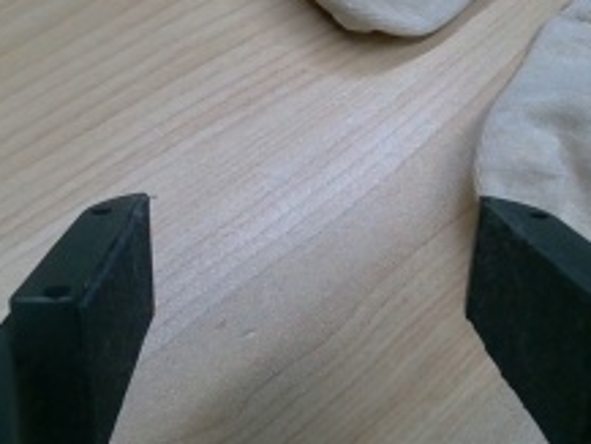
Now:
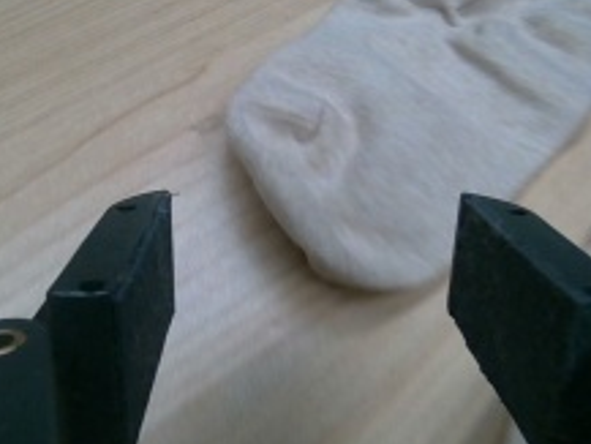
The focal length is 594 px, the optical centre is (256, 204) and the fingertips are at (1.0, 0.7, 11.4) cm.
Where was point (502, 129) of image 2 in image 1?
out of view
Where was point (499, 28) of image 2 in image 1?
out of view
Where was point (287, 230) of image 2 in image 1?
[318, 1]
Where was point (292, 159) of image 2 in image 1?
out of view
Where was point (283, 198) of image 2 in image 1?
out of view
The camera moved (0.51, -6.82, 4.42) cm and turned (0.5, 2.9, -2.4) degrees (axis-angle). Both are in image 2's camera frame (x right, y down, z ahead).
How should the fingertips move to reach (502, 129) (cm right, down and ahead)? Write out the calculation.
Match in image 1: out of view, so can't triangulate
Depth: about 17.5 cm
Right of the camera = (x - centre x) * depth / focal length = (502 - 256) * 17.5 / 594 = 7.2 cm
Down from the camera = (y - centre y) * depth / focal length = (129 - 204) * 17.5 / 594 = -2.2 cm
Offset = (right, down, depth) - fingertips = (7.2, -2.2, 17.5) - (1.0, 0.7, 11.4) = (6.2, -2.9, 6.1) cm
Is that point where the fingertips would close? no
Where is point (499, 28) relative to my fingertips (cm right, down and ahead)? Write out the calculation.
Match in image 1: out of view, so can't triangulate
Depth: about 19.9 cm
Right of the camera = (x - centre x) * depth / focal length = (499 - 256) * 19.9 / 594 = 8.1 cm
Down from the camera = (y - centre y) * depth / focal length = (28 - 204) * 19.9 / 594 = -5.9 cm
Offset = (right, down, depth) - fingertips = (8.1, -5.9, 19.9) - (1.0, 0.7, 11.4) = (7.1, -6.6, 8.5) cm
Is that point where the fingertips would close? no
